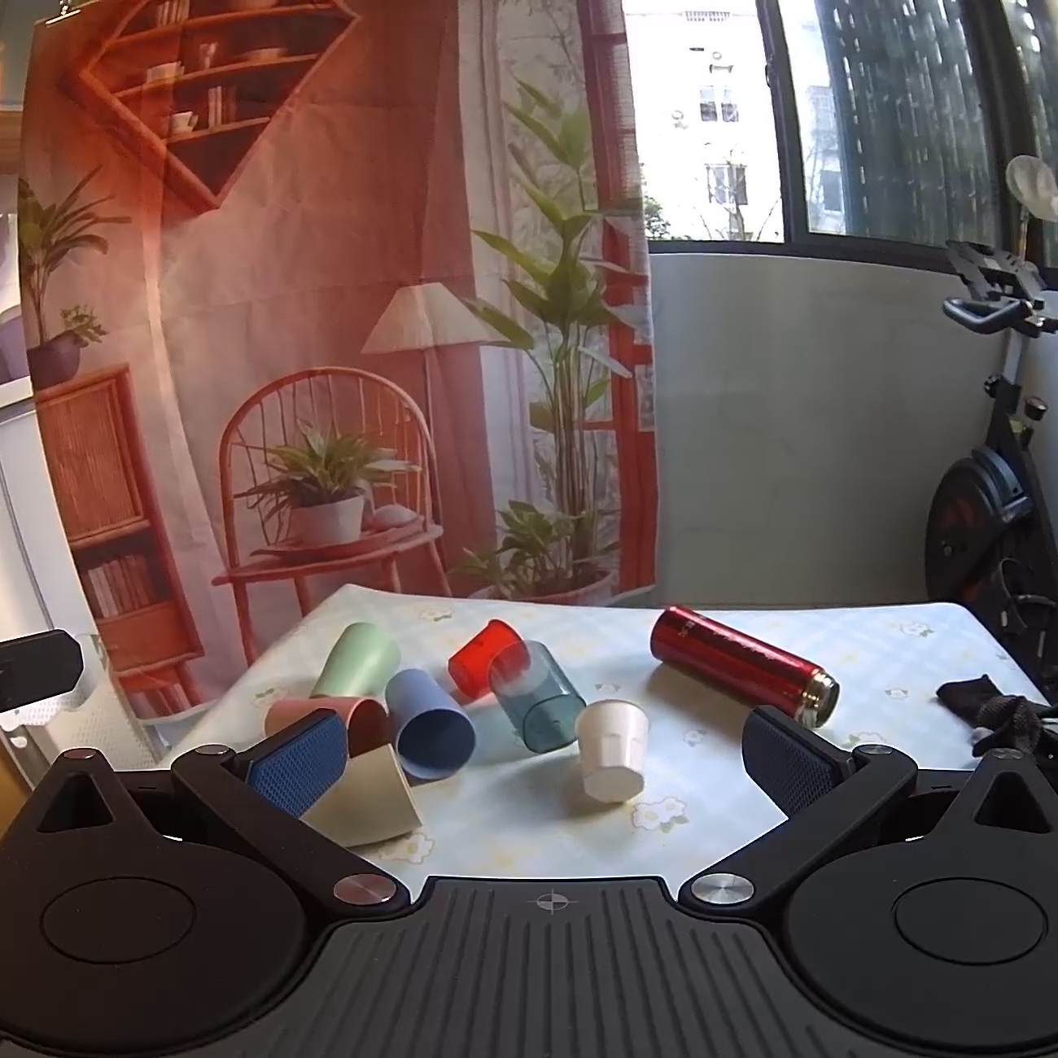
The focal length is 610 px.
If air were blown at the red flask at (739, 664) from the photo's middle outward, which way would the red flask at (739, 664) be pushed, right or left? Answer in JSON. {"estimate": "right"}
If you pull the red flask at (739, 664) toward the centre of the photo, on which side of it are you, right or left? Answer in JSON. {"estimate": "left"}
